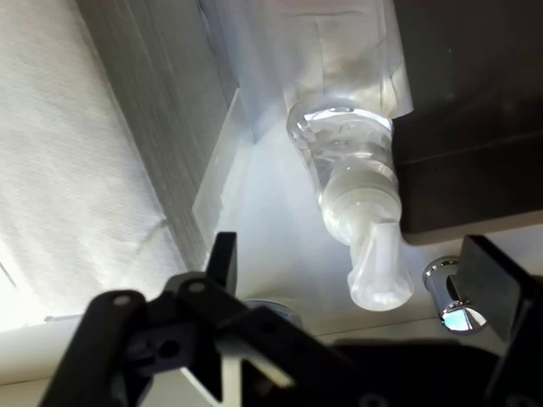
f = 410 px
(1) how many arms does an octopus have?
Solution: an octopus has eight arms.
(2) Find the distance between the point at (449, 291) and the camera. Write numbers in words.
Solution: fifteen inches
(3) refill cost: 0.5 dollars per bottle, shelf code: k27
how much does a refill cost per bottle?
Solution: a refill costs 0.5 dollars per bottle.
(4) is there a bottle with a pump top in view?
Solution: yes, there's a clear one with a pump top near the middle.
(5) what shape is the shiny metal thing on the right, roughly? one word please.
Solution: cylindrical
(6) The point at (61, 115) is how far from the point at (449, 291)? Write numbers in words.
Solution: thirteen inches
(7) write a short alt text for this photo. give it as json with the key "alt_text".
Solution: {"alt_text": "a clear pump bottle on a pale surface, seen from above past a black gripper"}
